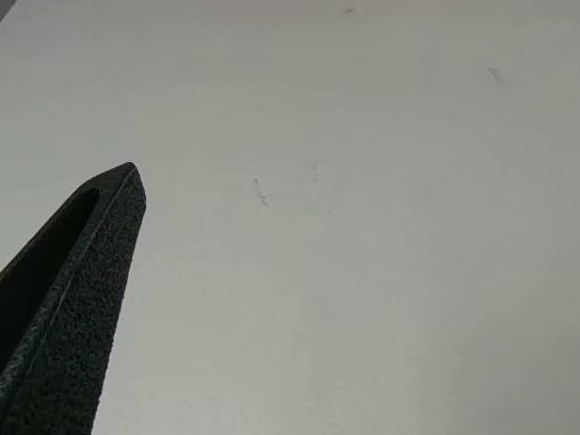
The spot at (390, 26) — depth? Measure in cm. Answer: About 40.1 cm.
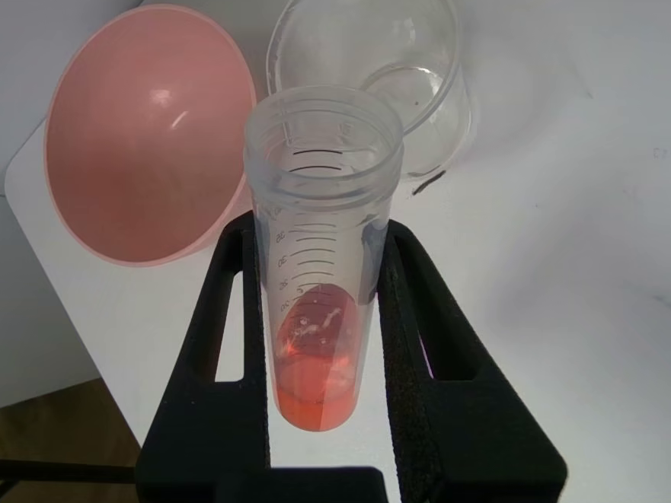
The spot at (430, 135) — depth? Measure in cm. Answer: About 29.5 cm.
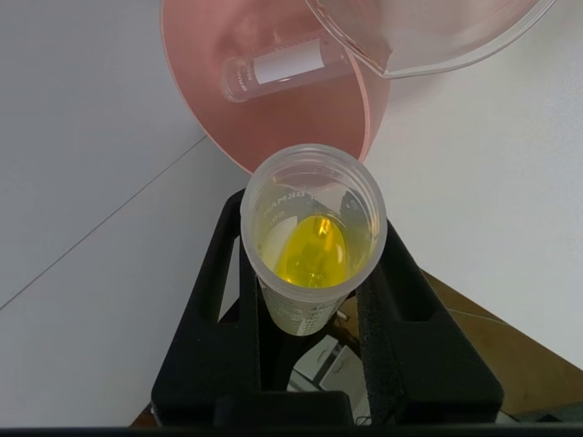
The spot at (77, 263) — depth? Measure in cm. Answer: About 37.8 cm.
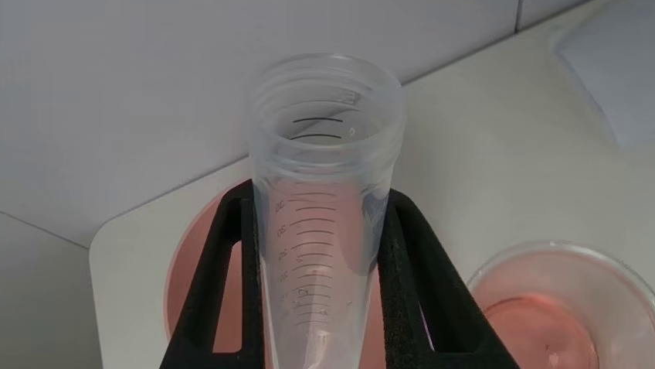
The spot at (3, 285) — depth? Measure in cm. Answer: About 42.0 cm.
